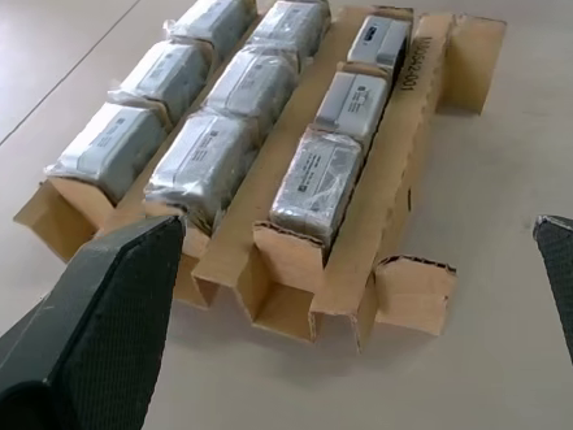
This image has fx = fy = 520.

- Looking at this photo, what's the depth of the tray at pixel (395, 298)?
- The tray at pixel (395, 298) sits about 17.6cm away.
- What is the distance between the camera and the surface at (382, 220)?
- Depth: 17.9cm.
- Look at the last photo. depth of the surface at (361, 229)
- That's 17.8cm.
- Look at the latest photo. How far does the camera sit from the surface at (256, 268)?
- That's 18.7cm.
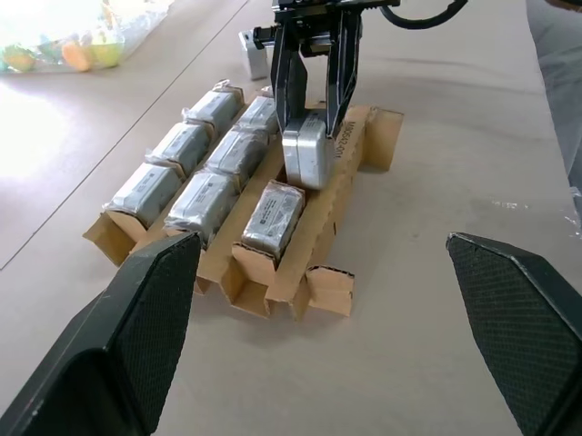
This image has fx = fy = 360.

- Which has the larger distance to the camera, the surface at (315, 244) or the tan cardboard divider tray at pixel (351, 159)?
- Probably the tan cardboard divider tray at pixel (351, 159).
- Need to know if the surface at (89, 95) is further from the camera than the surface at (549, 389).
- Yes.
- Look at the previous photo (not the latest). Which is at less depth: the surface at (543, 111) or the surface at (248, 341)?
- Pretty sure it's the surface at (248, 341).
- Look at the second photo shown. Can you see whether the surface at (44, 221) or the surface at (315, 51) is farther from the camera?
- The surface at (44, 221) is deeper.
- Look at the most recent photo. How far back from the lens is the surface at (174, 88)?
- Close to 37.7cm.
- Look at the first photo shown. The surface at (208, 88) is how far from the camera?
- That's 23.7cm.
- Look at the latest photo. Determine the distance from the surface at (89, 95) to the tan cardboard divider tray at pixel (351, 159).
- 29.2cm
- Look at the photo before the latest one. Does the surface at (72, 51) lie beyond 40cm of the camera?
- No.
